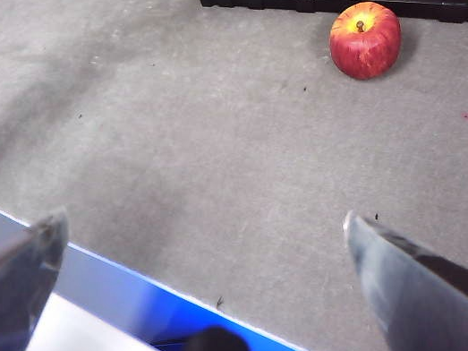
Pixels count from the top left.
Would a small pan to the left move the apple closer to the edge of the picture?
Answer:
yes
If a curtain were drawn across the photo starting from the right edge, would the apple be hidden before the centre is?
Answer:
yes
